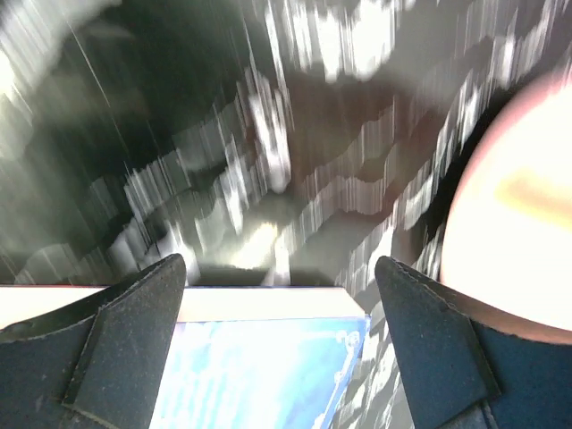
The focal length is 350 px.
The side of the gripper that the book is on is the left.
